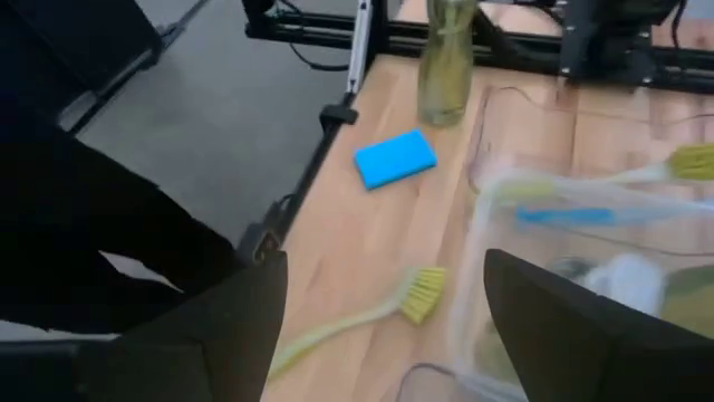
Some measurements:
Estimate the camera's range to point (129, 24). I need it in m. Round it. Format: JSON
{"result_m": 2.12}
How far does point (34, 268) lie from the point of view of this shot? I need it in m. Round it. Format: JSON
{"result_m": 0.65}
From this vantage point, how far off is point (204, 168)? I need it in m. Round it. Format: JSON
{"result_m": 1.70}
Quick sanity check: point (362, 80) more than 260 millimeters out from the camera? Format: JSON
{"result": true}
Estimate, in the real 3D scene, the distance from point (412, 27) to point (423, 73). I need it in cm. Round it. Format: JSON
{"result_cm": 21}
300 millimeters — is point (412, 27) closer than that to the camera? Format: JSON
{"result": false}
